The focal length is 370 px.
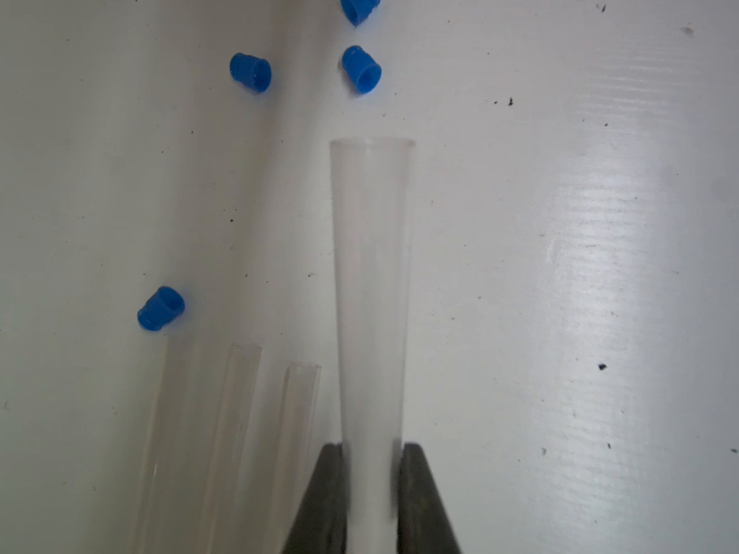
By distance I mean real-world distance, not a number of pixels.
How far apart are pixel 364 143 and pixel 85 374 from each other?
0.642 feet

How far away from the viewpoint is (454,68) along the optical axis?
0.631 feet

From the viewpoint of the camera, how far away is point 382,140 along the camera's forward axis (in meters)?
0.20

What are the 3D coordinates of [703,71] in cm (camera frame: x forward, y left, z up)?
(17.2, -16.3, 9.4)

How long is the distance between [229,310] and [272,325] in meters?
0.03

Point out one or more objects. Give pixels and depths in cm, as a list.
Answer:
- stoppers [361,69]: 19.0 cm

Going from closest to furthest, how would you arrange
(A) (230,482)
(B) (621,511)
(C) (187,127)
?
1. (B) (621,511)
2. (A) (230,482)
3. (C) (187,127)

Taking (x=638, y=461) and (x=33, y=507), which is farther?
(x=33, y=507)

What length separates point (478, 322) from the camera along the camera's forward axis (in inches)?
7.01

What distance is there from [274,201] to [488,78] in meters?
0.13

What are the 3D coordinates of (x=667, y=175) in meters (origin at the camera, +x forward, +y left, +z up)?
(0.171, -0.141, 0.045)

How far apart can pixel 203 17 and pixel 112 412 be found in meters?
0.22

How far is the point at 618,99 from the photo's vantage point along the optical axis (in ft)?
0.58

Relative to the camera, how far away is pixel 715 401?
0.16 metres

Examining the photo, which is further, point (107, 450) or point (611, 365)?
point (107, 450)

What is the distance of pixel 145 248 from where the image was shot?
211 millimetres

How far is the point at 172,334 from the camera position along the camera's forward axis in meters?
0.20

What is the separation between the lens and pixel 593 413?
0.547 ft
